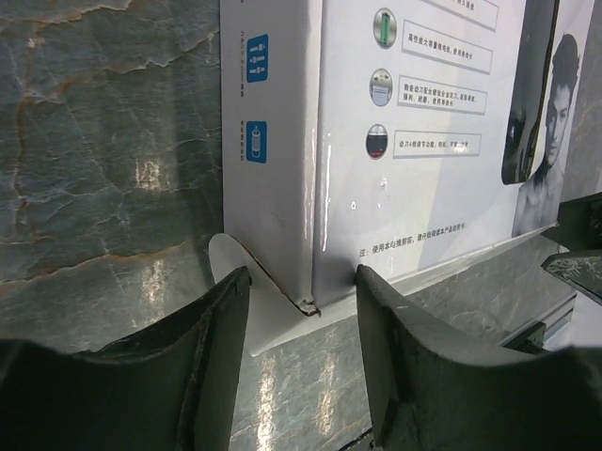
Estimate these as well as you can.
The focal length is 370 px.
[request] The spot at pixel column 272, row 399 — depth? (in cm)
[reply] 23
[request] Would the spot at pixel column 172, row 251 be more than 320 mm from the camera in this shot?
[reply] Nope.
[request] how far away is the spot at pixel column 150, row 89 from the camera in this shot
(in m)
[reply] 0.14
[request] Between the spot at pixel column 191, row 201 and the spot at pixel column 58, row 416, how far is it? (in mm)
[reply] 131
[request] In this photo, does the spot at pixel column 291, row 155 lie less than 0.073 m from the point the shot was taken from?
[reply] Nope.
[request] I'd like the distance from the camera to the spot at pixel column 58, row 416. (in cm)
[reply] 4
